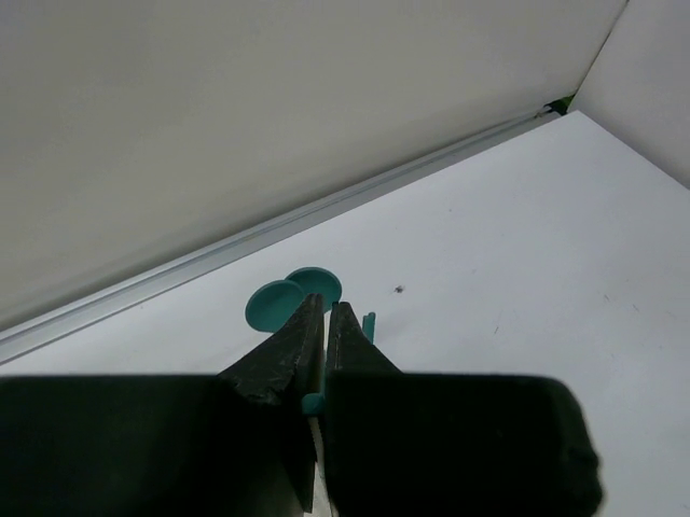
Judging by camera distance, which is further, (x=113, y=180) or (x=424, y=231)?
(x=424, y=231)

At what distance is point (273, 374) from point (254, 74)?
418 millimetres

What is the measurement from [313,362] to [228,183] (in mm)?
466

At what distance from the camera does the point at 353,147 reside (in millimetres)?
600

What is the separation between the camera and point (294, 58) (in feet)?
1.450

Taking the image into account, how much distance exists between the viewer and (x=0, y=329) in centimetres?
50.8

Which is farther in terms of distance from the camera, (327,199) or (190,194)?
(327,199)

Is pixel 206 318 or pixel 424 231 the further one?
pixel 424 231

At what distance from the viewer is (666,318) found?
54.7 centimetres

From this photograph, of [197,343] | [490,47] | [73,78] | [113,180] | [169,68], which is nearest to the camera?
[73,78]

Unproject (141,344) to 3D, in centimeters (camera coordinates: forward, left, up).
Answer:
(48.9, 23.6, -9.5)

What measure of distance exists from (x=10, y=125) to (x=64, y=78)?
0.202 ft

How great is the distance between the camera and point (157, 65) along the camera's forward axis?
1.226ft

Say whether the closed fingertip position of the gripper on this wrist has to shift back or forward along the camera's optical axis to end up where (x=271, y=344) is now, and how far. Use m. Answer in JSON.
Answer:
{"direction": "back", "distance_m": 0.049}

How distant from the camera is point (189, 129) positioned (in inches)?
17.35

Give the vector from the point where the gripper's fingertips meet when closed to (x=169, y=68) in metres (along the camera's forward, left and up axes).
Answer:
(0.232, 0.153, 0.193)

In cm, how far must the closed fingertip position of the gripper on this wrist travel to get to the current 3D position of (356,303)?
38.9

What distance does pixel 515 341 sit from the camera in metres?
0.517

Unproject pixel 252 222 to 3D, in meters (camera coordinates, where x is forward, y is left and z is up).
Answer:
(0.610, 0.133, 0.058)

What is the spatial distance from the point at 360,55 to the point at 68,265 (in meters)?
0.419

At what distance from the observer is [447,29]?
0.522m

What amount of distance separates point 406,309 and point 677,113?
1.829 ft

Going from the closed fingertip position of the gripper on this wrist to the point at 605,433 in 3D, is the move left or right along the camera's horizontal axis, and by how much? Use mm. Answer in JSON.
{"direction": "right", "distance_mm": 293}

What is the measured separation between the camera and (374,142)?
616 millimetres

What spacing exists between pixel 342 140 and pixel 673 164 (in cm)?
56.8

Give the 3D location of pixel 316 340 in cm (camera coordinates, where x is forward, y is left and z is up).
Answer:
(11.0, 0.7, -2.0)

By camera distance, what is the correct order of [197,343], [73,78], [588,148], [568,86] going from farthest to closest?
[568,86] > [588,148] > [197,343] > [73,78]
